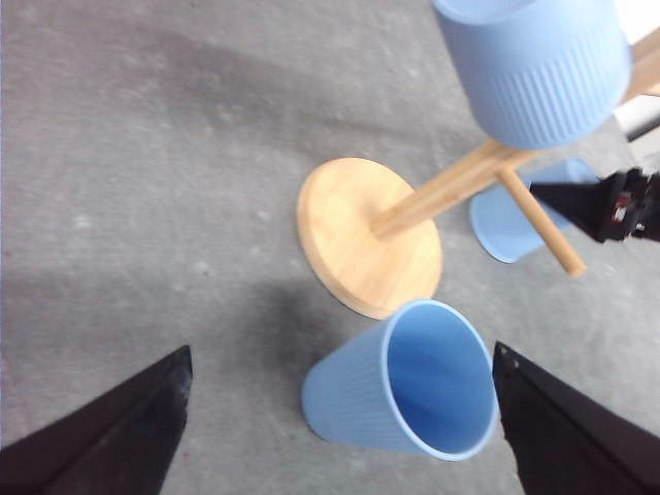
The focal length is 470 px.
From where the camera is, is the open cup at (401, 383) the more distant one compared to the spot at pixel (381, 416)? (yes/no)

yes

